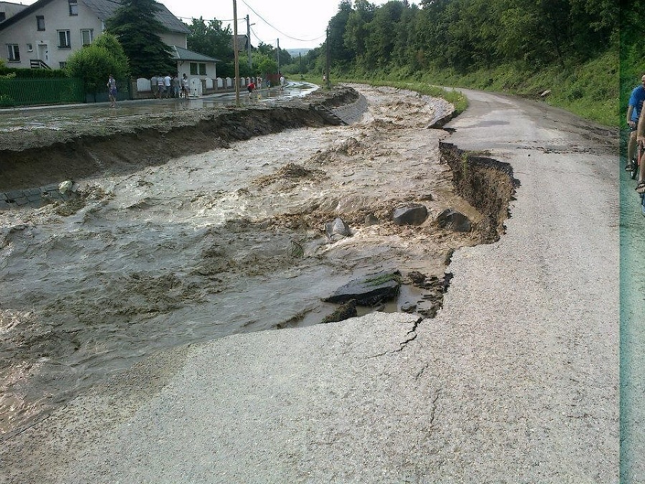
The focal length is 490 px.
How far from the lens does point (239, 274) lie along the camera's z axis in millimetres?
7492

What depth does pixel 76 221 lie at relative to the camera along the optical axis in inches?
410

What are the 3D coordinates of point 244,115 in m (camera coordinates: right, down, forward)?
(-3.45, -5.60, 21.78)

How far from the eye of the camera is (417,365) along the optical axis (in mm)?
3744

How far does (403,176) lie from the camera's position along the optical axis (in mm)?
12594

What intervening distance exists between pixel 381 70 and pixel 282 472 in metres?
80.7

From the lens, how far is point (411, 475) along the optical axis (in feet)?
9.05

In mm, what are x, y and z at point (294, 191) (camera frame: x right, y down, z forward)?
(-720, -1277, 12477)

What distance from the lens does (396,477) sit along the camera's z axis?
275cm

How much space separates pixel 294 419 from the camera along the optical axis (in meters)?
3.29

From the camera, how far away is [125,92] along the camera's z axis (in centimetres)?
3189

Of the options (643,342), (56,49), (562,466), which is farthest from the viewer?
(56,49)

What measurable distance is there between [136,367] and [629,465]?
3.90 metres

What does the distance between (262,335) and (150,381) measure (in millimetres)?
1091

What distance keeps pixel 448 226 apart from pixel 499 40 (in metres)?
35.0

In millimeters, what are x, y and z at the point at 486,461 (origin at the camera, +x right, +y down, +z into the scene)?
(945, 1260, 2816)

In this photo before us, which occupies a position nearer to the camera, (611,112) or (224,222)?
(224,222)

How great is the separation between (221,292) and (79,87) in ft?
88.2

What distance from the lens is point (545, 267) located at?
5.29m

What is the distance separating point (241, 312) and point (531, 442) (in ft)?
12.6

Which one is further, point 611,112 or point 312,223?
point 611,112

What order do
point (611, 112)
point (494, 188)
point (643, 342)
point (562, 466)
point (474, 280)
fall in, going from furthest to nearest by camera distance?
1. point (611, 112)
2. point (494, 188)
3. point (474, 280)
4. point (643, 342)
5. point (562, 466)

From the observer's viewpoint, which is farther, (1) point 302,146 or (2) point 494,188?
(1) point 302,146
